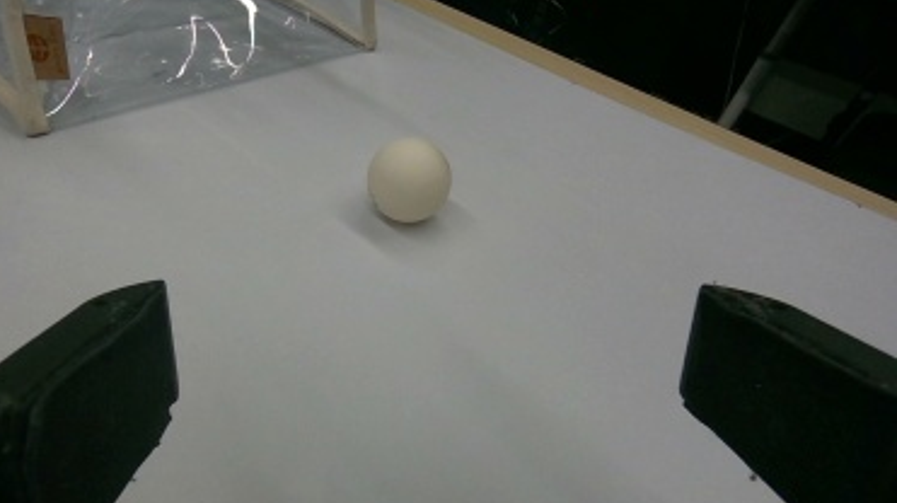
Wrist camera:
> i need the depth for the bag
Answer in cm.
39.0 cm
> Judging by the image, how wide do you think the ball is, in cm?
3.8 cm
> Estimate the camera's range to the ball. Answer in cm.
23.5 cm
